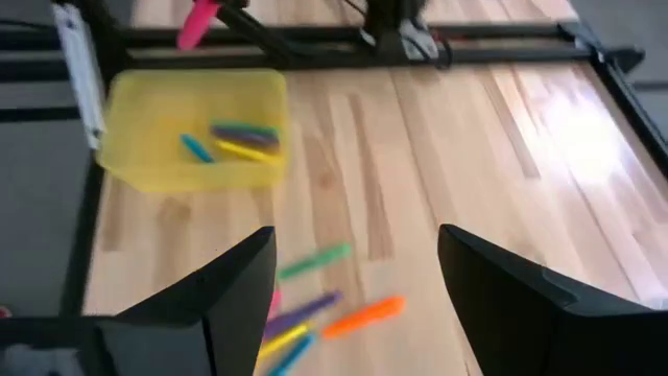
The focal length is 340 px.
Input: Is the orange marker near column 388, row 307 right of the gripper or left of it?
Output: Right.
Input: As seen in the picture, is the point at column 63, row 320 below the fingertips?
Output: Yes.
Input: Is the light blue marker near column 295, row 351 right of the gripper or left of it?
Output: Left.
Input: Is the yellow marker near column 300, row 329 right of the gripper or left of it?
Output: Left.
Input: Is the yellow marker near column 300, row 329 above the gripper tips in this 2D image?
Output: No.
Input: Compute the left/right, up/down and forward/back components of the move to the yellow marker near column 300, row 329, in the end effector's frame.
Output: Left 4.2 cm, down 19.2 cm, forward 16.6 cm.
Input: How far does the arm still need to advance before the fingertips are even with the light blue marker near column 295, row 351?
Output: 15.1 cm.
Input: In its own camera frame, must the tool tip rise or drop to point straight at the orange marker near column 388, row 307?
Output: Down.
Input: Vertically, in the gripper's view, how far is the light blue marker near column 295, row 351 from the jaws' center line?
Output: Down 20.5 cm.
